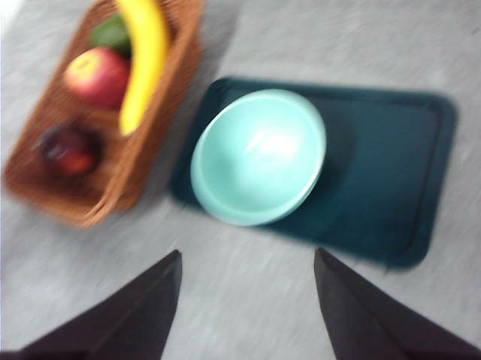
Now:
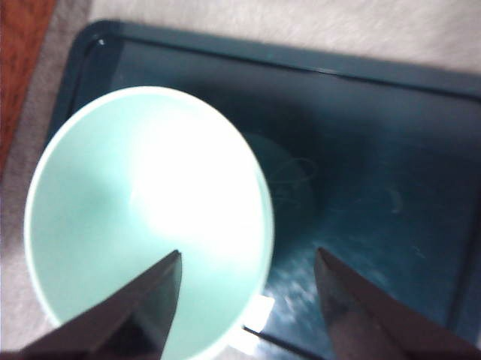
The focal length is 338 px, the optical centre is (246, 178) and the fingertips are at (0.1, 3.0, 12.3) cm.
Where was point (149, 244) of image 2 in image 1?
[252, 176]
